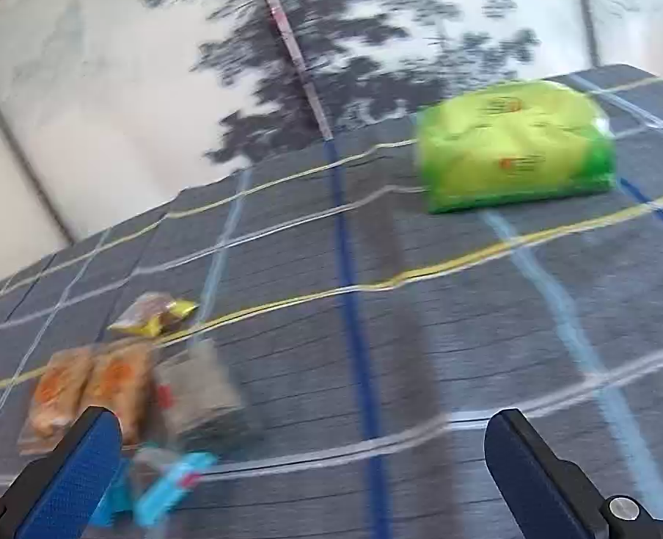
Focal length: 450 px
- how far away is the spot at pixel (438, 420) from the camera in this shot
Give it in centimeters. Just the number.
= 17.7
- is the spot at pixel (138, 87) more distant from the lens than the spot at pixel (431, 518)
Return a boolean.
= true
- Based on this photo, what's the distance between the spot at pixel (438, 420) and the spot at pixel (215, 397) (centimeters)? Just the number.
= 10.1
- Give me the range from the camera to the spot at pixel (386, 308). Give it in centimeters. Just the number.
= 24.6
